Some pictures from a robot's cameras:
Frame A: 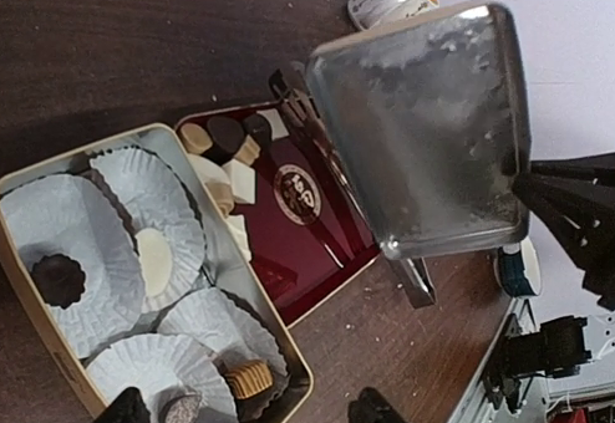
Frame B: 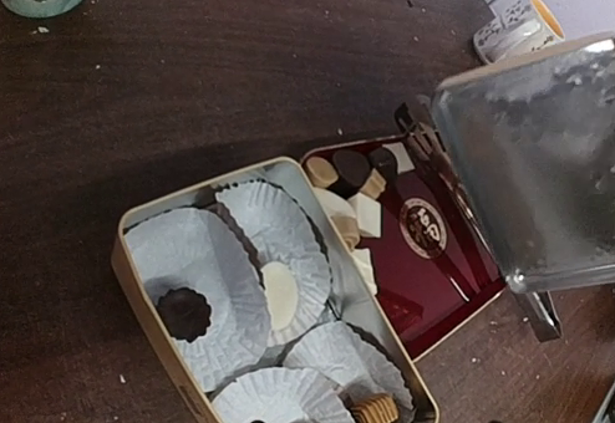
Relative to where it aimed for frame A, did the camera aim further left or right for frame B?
left
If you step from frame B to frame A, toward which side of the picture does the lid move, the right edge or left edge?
left edge
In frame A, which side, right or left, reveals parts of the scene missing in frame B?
right
